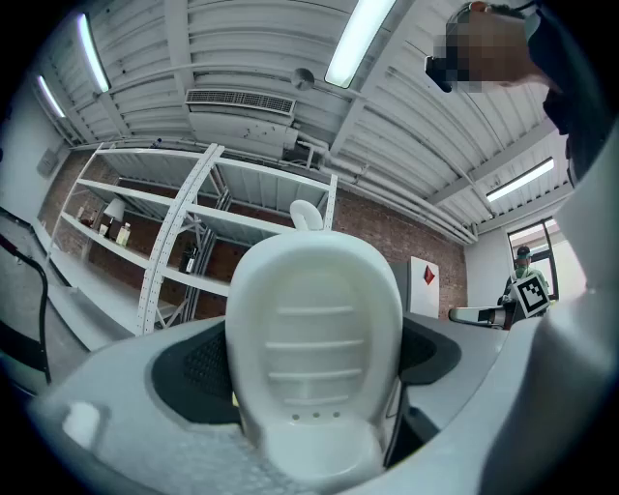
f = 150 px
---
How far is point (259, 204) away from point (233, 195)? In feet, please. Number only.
0.9
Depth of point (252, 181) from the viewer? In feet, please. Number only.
3.4
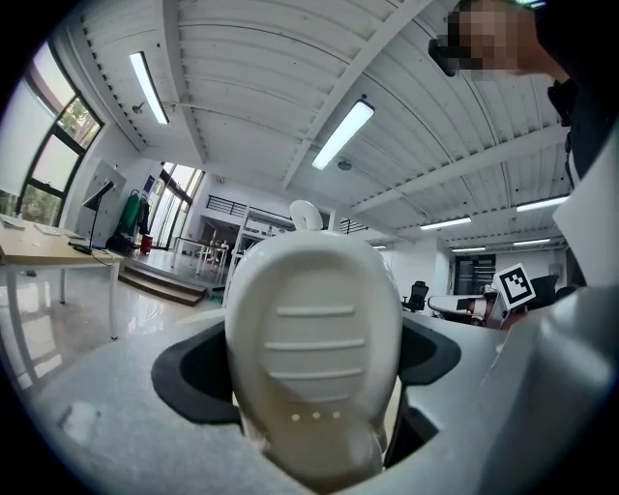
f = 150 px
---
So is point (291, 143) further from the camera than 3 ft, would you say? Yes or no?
Yes
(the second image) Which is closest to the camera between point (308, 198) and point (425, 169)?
point (425, 169)
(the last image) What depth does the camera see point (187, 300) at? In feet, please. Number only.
5.8
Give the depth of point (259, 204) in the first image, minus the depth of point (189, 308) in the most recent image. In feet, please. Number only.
-0.9
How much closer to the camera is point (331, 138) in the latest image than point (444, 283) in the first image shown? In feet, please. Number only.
1.9
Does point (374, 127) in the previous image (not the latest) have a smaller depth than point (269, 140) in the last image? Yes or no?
Yes
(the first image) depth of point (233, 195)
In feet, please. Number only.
4.2
